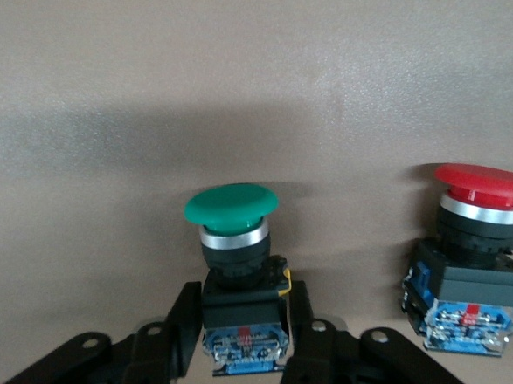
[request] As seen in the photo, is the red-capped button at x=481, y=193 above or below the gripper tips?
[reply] above
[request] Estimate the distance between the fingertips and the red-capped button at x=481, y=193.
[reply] 11.4 centimeters
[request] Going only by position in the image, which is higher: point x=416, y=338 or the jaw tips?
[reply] the jaw tips
